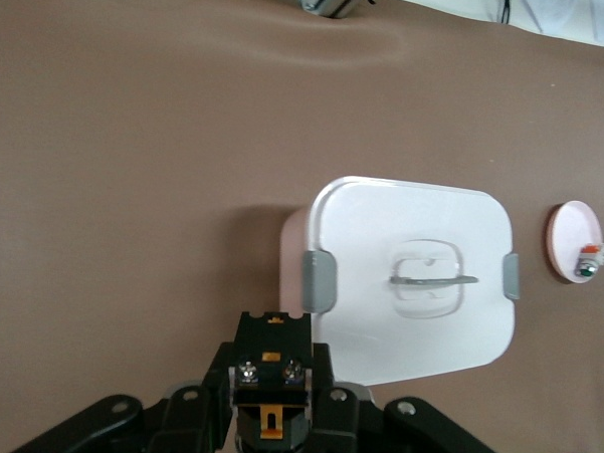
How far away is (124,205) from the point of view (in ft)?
1.541

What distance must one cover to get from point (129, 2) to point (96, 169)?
0.714 ft

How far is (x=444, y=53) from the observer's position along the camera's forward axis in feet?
2.392

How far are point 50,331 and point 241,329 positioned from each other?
38.8 cm

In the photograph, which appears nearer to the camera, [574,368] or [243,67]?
[243,67]

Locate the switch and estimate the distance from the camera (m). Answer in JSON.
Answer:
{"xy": [270, 362], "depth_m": 0.131}

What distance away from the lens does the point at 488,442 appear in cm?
72.0

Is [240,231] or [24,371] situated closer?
[24,371]

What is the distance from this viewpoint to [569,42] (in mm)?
915

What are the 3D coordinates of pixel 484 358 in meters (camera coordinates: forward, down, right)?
(0.519, 0.177, 0.245)

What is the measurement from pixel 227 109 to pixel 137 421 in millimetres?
482

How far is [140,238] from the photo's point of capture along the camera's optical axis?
47.5cm

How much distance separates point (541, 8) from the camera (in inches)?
34.45

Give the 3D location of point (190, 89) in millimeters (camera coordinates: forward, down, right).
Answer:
(515, -181, -148)

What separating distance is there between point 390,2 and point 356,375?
0.616m

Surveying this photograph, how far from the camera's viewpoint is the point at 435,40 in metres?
0.722

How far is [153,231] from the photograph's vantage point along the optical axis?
19.02 inches

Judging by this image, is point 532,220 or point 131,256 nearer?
point 131,256
